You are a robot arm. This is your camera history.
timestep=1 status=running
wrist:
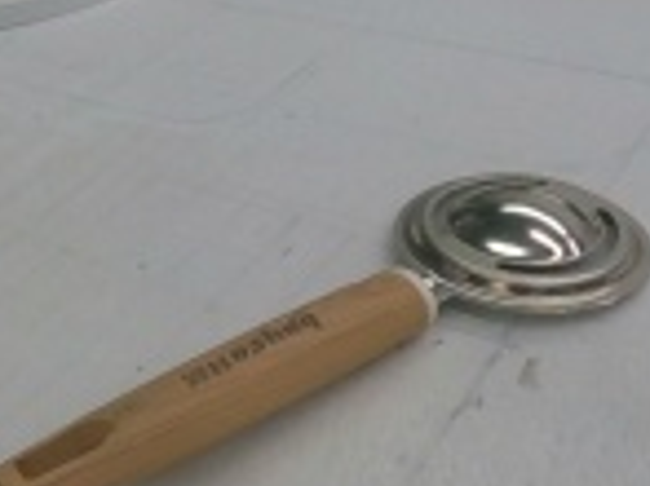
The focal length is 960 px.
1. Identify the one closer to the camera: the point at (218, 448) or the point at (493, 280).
The point at (218, 448).
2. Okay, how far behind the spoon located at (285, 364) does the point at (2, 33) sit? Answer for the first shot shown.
217 mm.
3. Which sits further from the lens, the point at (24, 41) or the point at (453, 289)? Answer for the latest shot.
The point at (24, 41).
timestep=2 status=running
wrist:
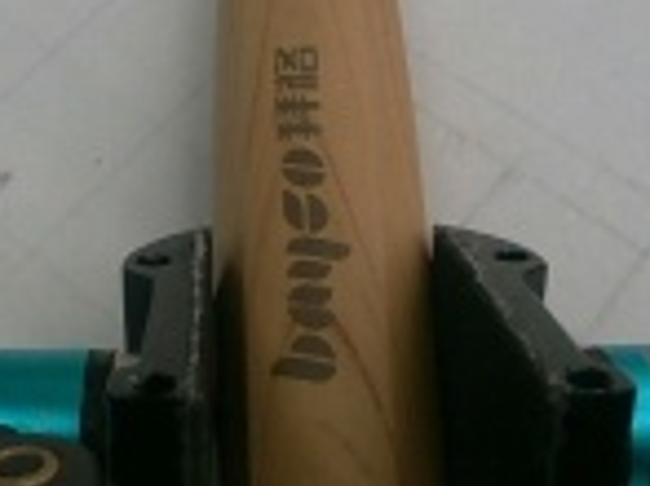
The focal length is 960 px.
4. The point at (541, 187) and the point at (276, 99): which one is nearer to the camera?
The point at (276, 99).
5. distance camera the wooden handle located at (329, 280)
86 mm.
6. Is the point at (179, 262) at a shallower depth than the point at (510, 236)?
Yes.
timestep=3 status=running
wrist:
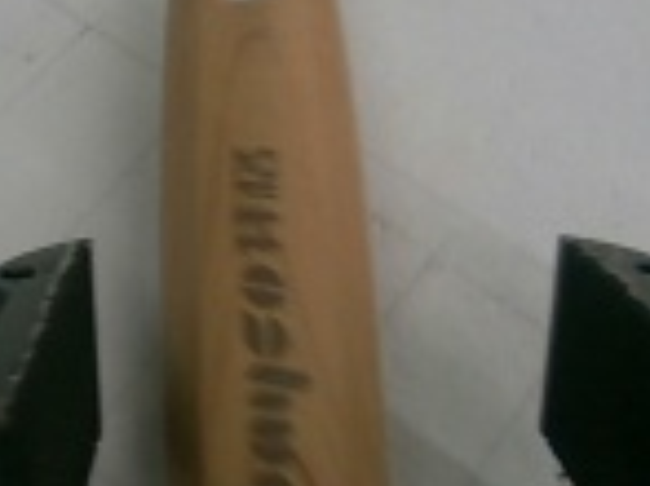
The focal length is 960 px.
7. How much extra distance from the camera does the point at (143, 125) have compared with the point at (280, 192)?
27 mm.
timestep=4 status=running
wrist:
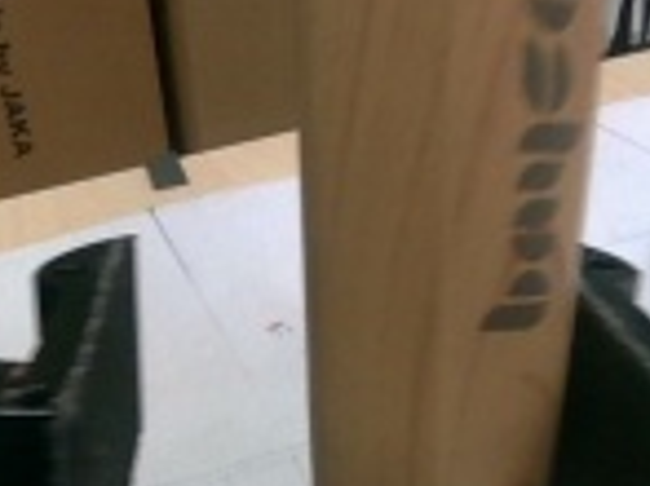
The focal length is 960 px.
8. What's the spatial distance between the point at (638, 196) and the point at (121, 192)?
278 mm.
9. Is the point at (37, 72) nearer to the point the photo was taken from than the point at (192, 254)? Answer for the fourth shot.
No.
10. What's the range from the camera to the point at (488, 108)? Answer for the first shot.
361 mm.
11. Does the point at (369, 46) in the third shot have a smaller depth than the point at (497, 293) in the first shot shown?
Yes.
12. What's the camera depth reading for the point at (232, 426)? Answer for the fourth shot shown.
346 mm.
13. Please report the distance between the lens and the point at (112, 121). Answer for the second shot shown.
126 mm.
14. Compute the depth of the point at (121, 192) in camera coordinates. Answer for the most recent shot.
553 mm.
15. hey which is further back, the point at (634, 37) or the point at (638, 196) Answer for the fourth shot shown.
The point at (634, 37).
